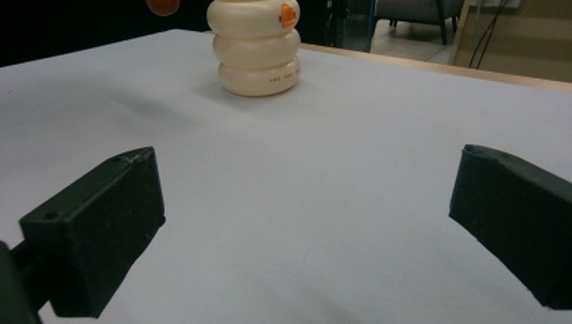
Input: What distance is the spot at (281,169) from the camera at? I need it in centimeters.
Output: approximately 23.1 cm
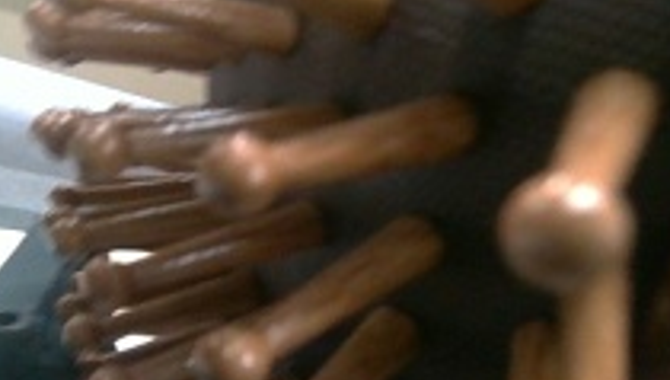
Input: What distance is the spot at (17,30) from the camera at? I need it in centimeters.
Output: approximately 129.3 cm
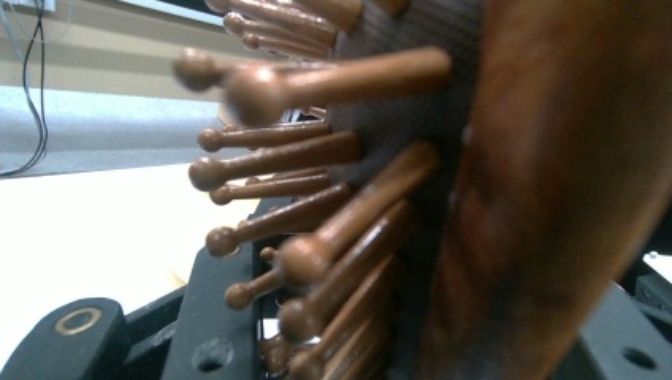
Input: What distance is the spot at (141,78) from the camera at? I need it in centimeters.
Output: approximately 135.3 cm
